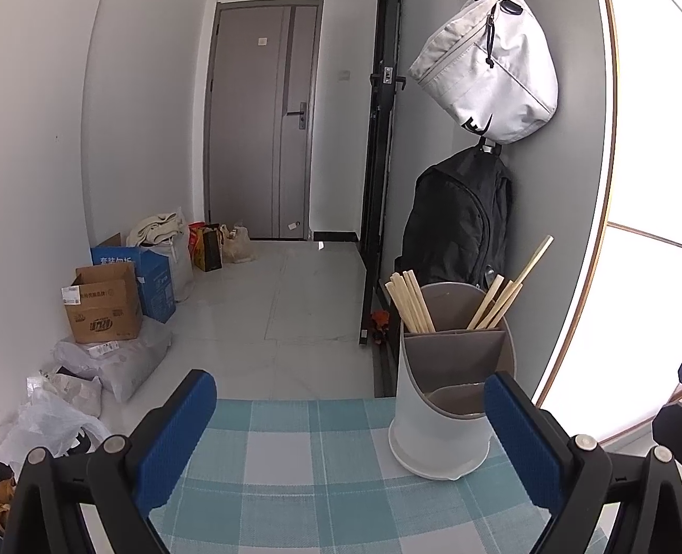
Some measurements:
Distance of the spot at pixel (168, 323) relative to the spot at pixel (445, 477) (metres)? 1.334 metres
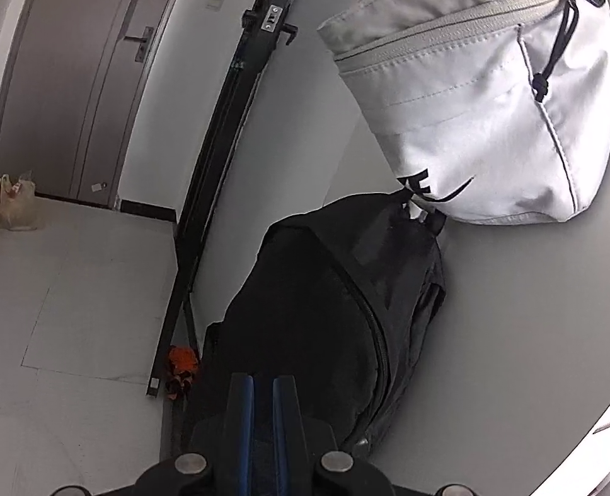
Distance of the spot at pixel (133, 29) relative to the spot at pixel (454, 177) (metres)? 2.135 metres
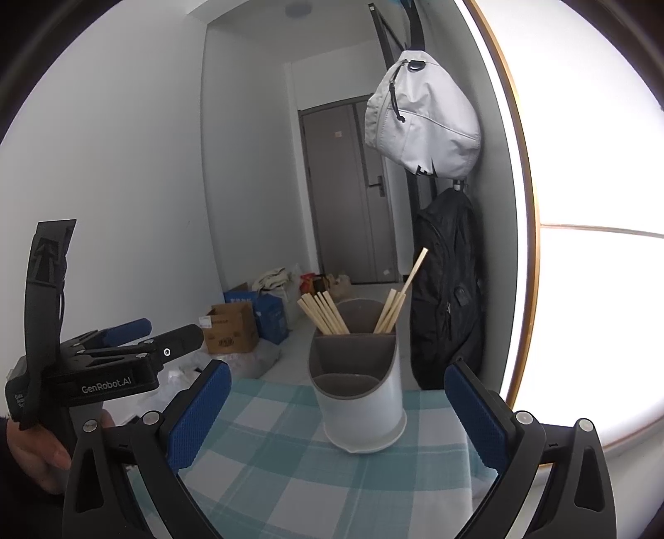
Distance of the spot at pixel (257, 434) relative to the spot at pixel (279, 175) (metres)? 2.271 metres
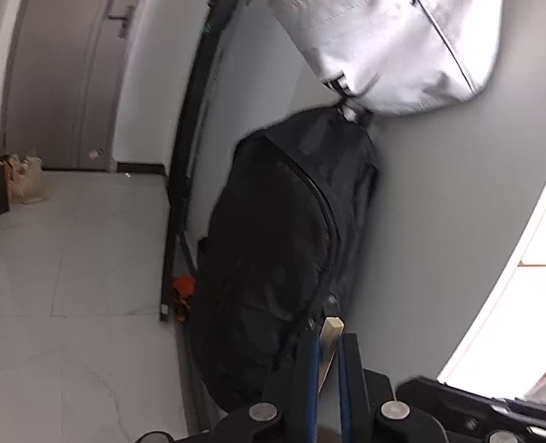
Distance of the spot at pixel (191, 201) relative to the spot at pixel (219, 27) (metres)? 0.807 metres
